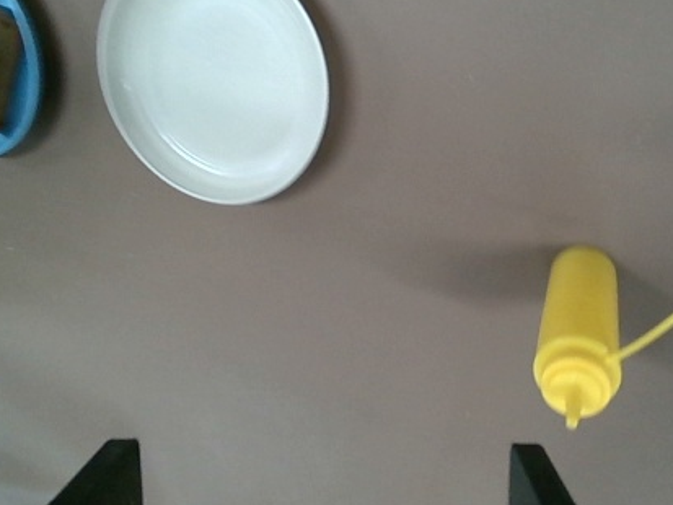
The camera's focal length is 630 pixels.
Q1. Point to the yellow squeeze bottle, then give the depth in inches.
A1. (577, 326), 14.1 inches

Q2. distance from camera to the spot at pixel (369, 388) in inches?
A2. 23.0 inches.

Q3. At which pixel can you see a blue plate, and how far away, in inches?
A3. (26, 82), 22.7 inches

Q4. Point to a beige plate, then give the depth in inches.
A4. (212, 70), 19.9 inches

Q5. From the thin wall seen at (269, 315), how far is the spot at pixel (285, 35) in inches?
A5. I can't find the thin wall in this picture.

